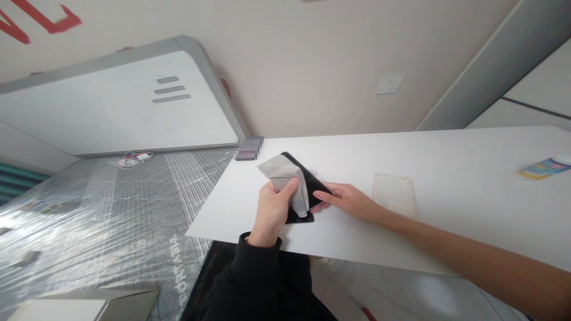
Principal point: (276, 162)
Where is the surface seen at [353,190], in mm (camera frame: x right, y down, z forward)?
(133, 64, 246)

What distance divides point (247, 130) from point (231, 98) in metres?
0.226

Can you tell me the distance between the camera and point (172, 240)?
0.483 meters

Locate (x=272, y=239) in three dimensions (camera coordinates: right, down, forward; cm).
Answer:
(-0.7, 16.3, 22.6)

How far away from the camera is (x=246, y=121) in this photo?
797 millimetres

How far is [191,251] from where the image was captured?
0.440 metres

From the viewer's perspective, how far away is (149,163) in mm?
924

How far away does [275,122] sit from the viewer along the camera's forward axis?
2.579ft

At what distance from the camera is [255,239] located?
0.708ft

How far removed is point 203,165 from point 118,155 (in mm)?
840

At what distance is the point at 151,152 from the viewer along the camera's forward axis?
102.8cm

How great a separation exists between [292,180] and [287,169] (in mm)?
29

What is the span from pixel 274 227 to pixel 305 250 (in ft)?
0.320

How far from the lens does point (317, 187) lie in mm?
262

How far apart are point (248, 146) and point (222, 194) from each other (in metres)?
0.253

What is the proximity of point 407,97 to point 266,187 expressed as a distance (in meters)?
0.923

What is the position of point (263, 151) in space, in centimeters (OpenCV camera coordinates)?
(-5.0, -6.0, 55.5)

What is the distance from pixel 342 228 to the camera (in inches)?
10.54
